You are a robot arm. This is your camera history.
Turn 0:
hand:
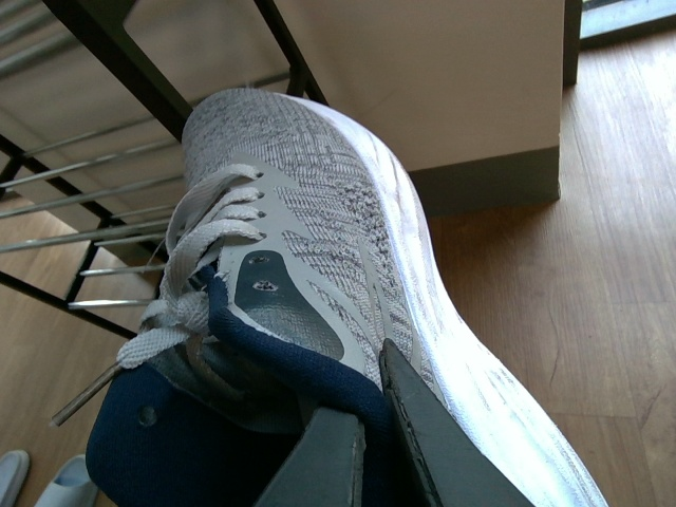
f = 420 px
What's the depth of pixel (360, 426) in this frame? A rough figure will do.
roughly 0.07 m
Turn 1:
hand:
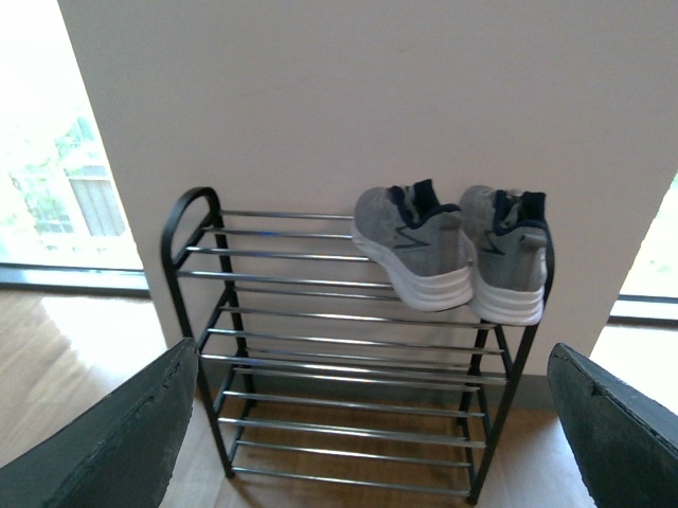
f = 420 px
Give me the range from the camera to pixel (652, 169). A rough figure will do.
roughly 0.56 m
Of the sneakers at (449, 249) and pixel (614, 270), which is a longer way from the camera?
pixel (614, 270)
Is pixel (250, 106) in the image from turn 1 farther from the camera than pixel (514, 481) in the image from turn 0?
yes
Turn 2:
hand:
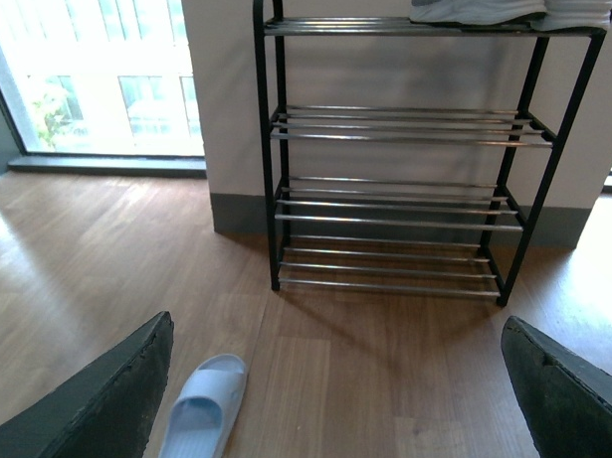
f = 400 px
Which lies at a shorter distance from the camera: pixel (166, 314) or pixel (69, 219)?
pixel (166, 314)
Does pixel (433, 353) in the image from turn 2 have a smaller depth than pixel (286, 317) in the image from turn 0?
no
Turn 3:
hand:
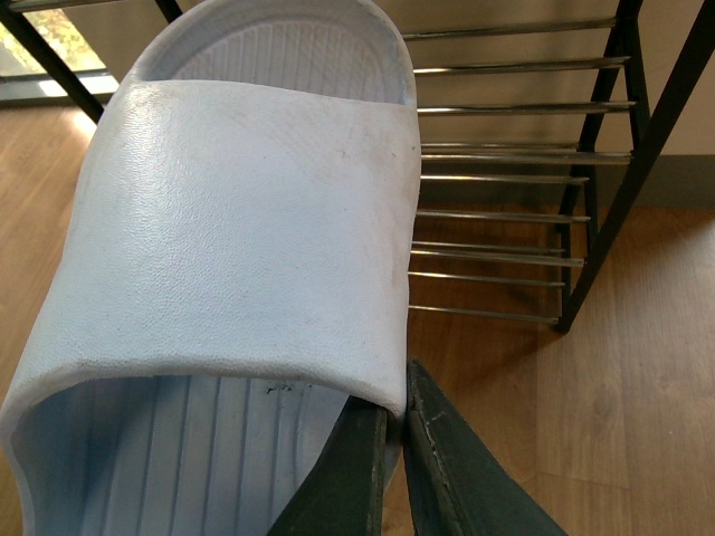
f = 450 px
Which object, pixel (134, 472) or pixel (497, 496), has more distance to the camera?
pixel (134, 472)
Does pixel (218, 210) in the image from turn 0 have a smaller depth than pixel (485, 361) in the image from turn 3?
yes
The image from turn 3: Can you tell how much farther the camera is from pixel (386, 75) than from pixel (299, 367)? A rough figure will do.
roughly 0.06 m
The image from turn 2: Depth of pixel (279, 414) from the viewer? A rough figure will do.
roughly 0.63 m
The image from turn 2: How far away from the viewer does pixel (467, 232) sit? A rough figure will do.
roughly 1.02 m
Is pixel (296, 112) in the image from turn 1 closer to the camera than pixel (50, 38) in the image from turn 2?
yes
